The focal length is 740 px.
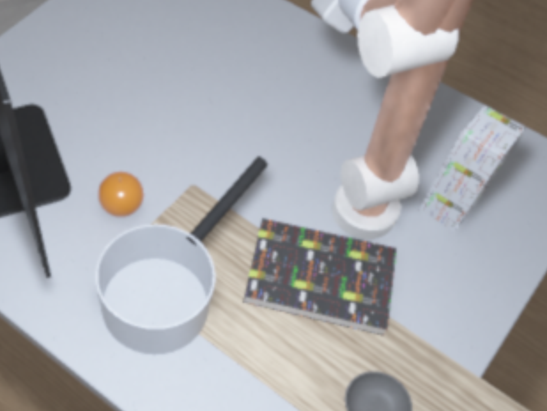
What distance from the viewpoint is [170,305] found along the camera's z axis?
111.5cm

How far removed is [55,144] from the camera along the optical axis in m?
1.252

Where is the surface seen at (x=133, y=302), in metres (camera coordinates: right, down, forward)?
(-0.212, 0.147, 1.109)

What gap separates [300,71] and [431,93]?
0.459m

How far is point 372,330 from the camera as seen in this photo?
1.139 meters

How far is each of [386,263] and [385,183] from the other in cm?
13.1

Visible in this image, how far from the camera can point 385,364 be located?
111.8 cm

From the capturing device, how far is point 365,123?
1383 mm

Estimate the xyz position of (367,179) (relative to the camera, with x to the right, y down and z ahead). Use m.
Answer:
(0.136, -0.037, 1.139)

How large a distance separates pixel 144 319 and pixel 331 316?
281 mm

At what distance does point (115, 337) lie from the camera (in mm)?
1067

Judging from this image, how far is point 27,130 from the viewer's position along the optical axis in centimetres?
126.0

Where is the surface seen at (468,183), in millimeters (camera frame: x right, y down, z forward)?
(290, -32, 1183)

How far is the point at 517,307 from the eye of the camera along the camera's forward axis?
1.207 m

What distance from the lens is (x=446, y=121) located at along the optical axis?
141.0 centimetres
